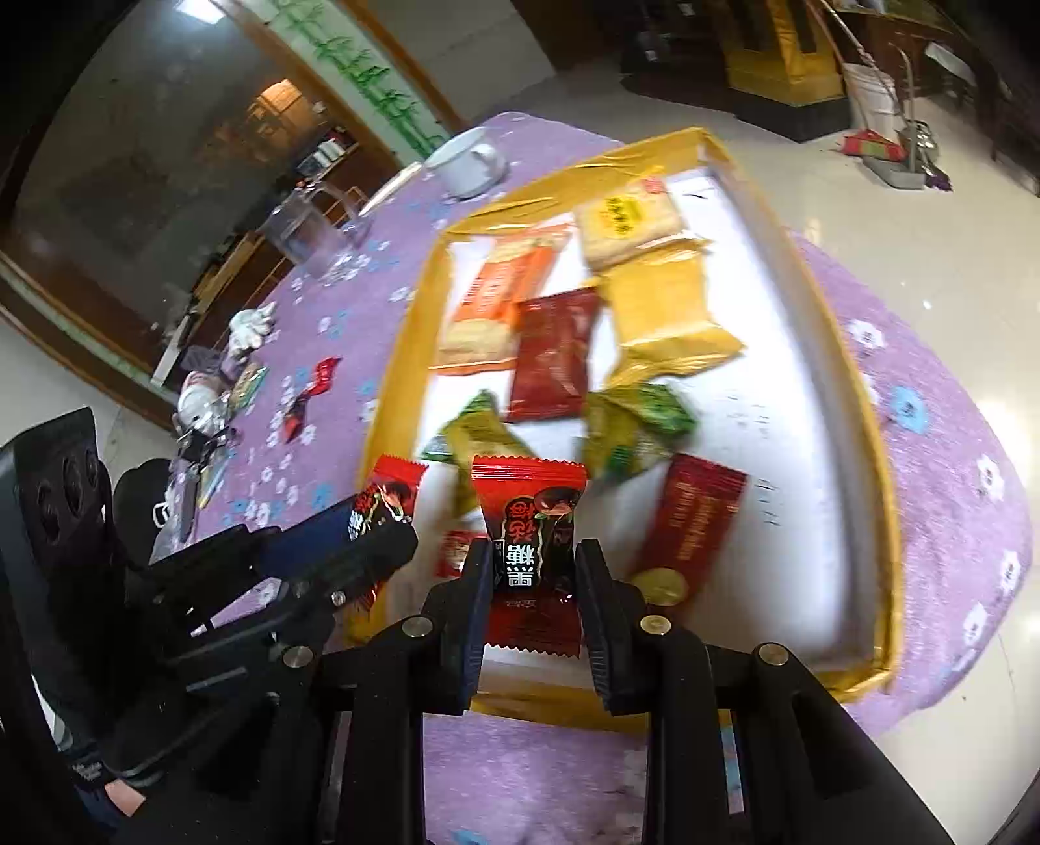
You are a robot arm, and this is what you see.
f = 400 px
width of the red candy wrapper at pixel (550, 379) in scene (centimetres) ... 3.6
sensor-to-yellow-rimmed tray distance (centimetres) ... 14.1
